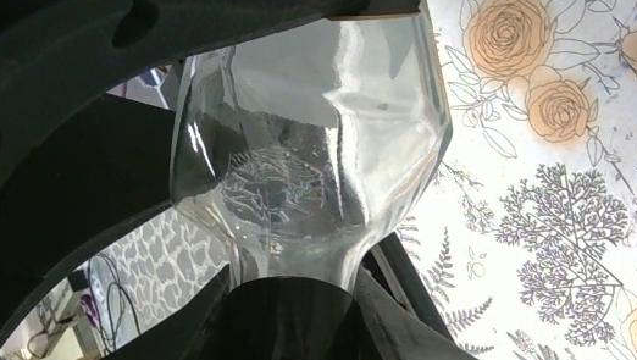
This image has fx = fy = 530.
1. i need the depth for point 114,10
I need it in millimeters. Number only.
74
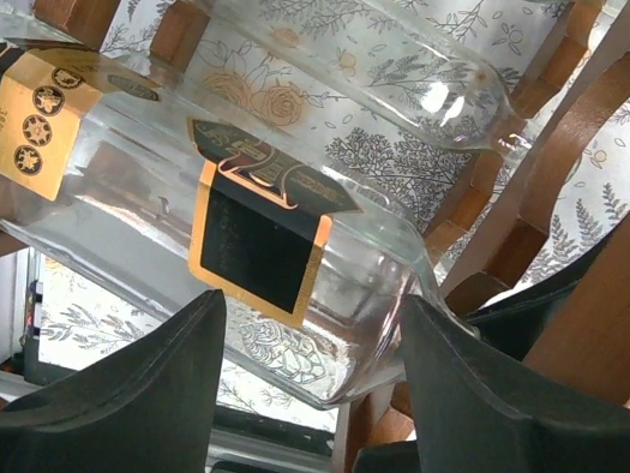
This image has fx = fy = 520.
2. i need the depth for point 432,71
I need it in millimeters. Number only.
330
